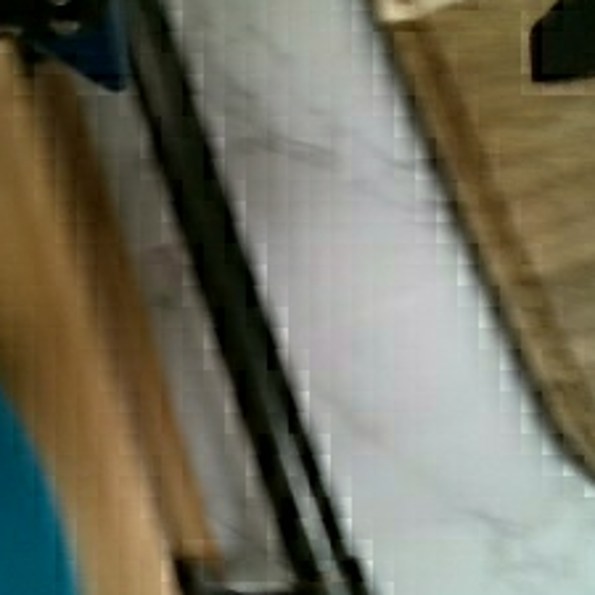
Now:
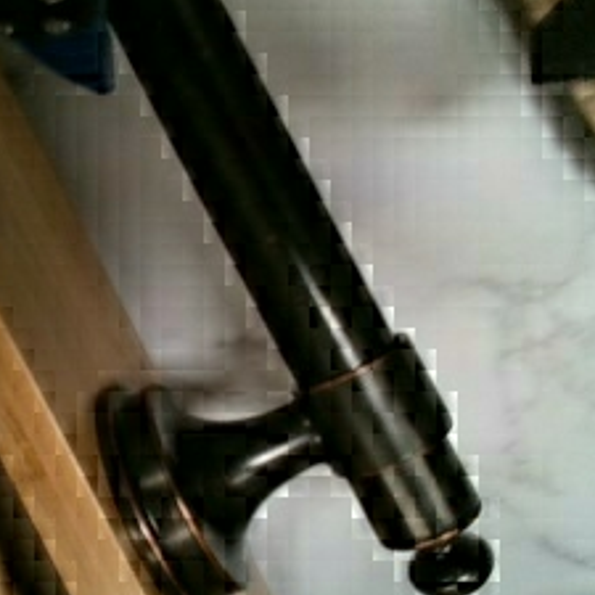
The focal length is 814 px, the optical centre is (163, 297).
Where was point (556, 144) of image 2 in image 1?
[532, 426]
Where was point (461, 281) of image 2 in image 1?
[455, 509]
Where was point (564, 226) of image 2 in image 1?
[531, 484]
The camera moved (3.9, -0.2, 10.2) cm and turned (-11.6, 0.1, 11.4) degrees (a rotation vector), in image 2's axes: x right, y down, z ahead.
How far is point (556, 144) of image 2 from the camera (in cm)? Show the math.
Same point in image 1: (532, 426)
Lens distortion: small
Without the rotation = (532, 426) rotated by (11.6, -0.1, -11.4) degrees = (531, 186)
Disparity in y = 186 - 144 = 42 px
Pixels from centre = 186 - 297 = -111 px
Depth = (focal length · move down - pixels from centre · move ahead) / disparity = (814 · (-0.2) - (-111) · 10.2) / 42 = (-162.8 - (-1132.2)) / 42 = 969.4 / 42 = 23.1 cm
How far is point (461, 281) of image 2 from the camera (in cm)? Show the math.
Same point in image 1: (455, 509)
Lens distortion: small
Without the rotation = (455, 509) rotated by (11.6, -0.1, -11.4) degrees = (466, 281)
Disparity in x = 466 - 461 = 5 px, too small to triangulate
Estimated depth ≈ 23.6 cm
